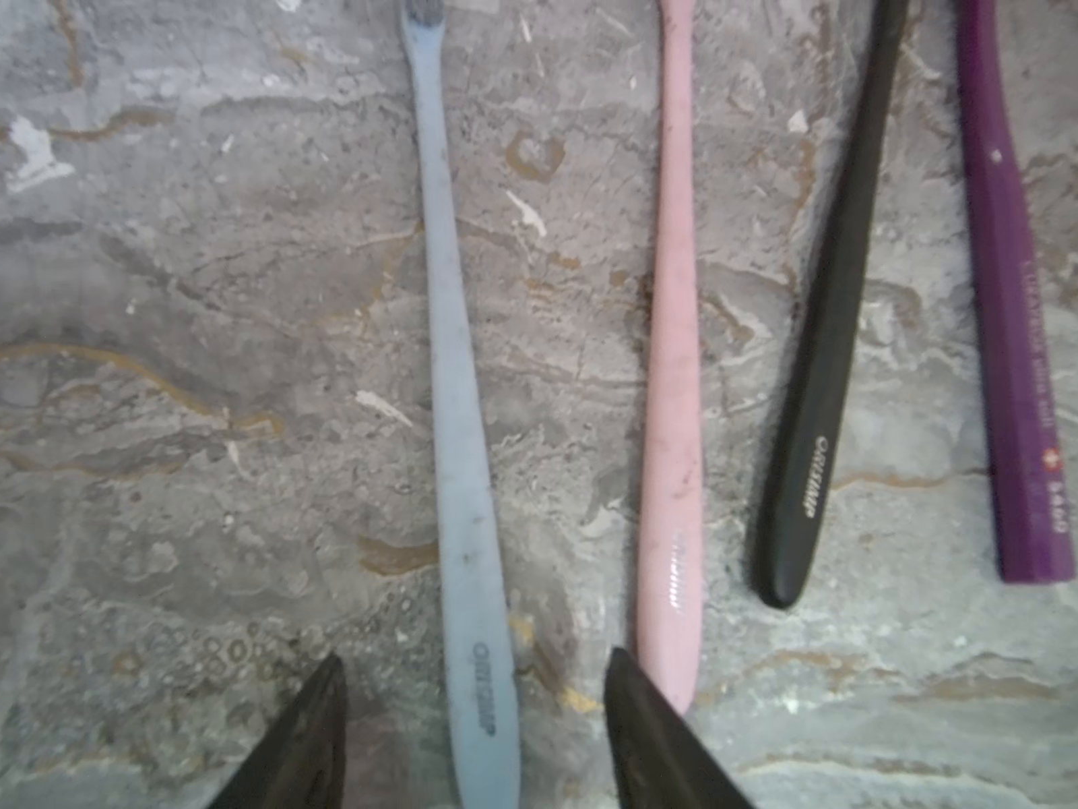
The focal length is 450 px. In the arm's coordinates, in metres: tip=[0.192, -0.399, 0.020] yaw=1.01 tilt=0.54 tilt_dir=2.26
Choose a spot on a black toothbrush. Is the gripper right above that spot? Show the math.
Black toothbrush: at (800, 473)
Going straight down, the gripper lands at: (476, 670)
Error right in the picture: about 0.080 m
Error up in the picture: about 0.036 m
Picture right, in the arm's axes = (cos(yaw), sin(yaw)) = (cos(1.01), sin(1.01)) = (0.532, 0.847)
Picture up, in the arm's axes = (-sin(yaw), cos(yaw)) = (-0.847, 0.532)
Move = error right * picture right + error up * picture up = 0.080 * (0.532, 0.847) + 0.036 * (-0.847, 0.532) = (0.012, 0.087) m
New position = tip + move = (0.192, -0.399) + (0.012, 0.087) = (0.204, -0.312) m
Distance to move = sqrt(0.012^2 + 0.087^2) = 0.088 m
Lined up (within 0.02 m)? 0.088 >= 0.02, so no
